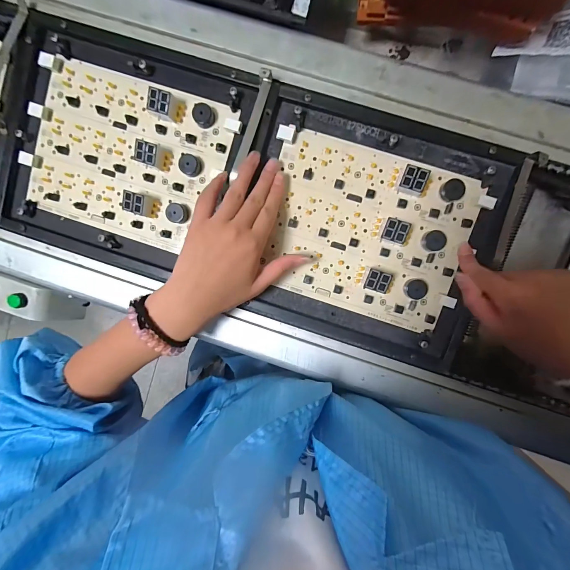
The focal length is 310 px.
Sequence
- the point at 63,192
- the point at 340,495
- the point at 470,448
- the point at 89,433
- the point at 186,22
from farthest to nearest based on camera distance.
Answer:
the point at 63,192 → the point at 186,22 → the point at 89,433 → the point at 470,448 → the point at 340,495

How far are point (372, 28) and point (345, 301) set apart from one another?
37.0 centimetres

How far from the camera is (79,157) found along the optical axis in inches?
13.90

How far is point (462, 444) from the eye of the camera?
0.26 metres

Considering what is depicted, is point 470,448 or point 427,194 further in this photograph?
point 427,194

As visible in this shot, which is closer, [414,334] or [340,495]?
[340,495]

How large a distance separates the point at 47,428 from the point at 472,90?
52.5cm

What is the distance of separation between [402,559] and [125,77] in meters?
0.47

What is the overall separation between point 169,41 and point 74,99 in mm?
125

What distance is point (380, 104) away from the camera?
1.032 ft

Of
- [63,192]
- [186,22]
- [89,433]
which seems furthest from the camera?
[63,192]

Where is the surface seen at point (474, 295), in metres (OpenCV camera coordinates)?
(0.173, 0.010, 0.277)

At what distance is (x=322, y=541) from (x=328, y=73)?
15.43 inches

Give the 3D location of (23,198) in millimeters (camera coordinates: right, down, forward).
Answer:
(-303, -100, 362)

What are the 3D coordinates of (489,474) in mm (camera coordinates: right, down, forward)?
(159, 147, 231)

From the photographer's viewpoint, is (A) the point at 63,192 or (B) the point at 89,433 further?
(A) the point at 63,192

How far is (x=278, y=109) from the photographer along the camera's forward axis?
32.9cm

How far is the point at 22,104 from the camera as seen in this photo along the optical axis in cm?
34.9

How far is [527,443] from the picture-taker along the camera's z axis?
0.32 metres

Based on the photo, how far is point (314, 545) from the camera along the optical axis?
0.18 meters

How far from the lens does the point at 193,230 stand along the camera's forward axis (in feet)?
0.93

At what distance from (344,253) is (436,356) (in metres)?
0.15

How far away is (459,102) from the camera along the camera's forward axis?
0.30 m
